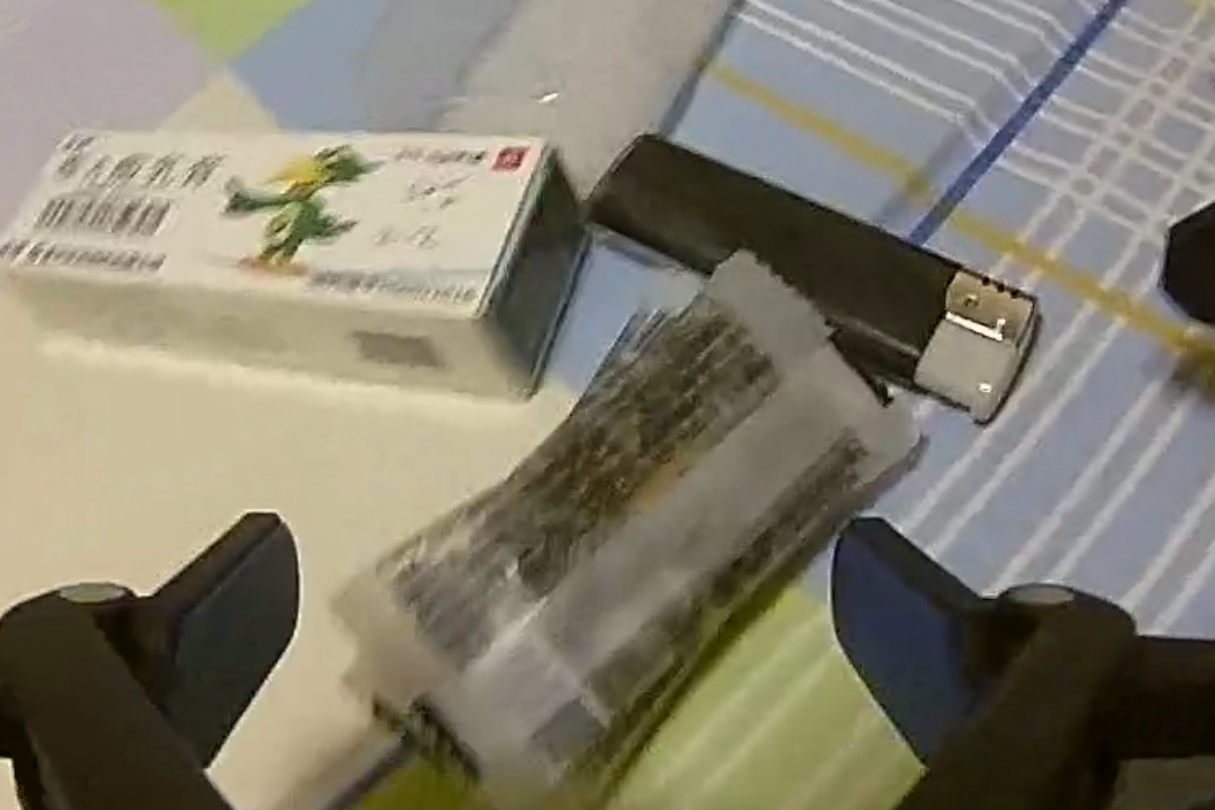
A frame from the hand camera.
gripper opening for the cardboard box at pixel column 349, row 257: 4.5 cm
